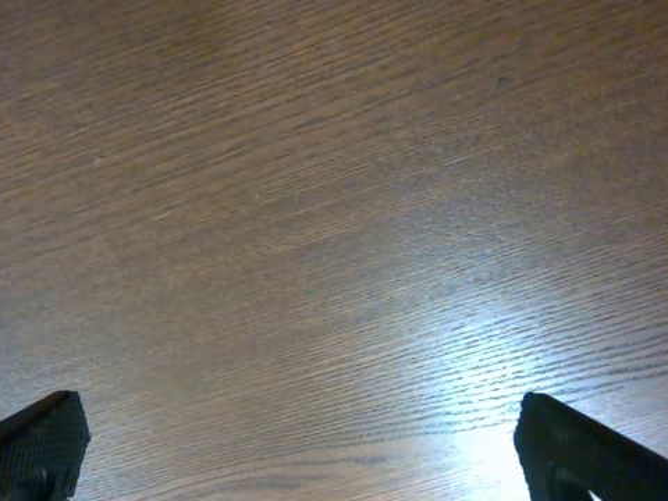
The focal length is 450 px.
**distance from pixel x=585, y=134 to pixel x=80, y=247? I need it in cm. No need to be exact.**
24 centimeters.

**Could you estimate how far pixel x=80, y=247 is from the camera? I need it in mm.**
204 millimeters.

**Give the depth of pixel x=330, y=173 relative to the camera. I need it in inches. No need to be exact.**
8 inches.

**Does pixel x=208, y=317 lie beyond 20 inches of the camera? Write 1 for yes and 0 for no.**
0

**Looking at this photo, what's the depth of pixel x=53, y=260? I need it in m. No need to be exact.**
0.21 meters.

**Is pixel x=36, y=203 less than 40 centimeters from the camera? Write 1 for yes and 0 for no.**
1

